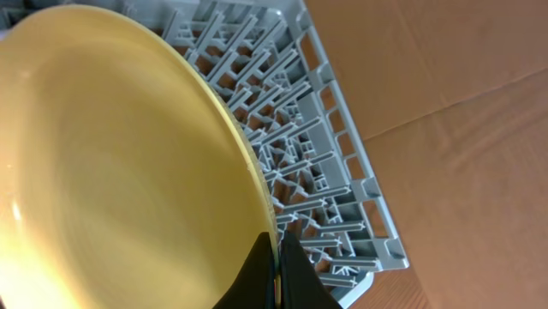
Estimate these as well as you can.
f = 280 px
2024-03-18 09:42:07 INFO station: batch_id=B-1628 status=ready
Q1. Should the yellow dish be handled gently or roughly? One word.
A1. Gently

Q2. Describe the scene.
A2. A large, smooth yellow dish fills the left side of the view, close to the camera, with a black gripper tip at its edge. Behind it is a grey rack with rows of prongs. A plain brown surface is on the right.

Q3. Depth of the dishwasher rack located at (343, 214) minus depth of the yellow plate located at (112, 172)?
A3. by 33.2 cm

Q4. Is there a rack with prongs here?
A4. Yes, a grey rack with rows of prongs is visible.

Q5. depth from camera for the point at (122, 53)
A5. 10.4 cm, roughly.

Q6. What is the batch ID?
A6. The batch ID is B-1628.

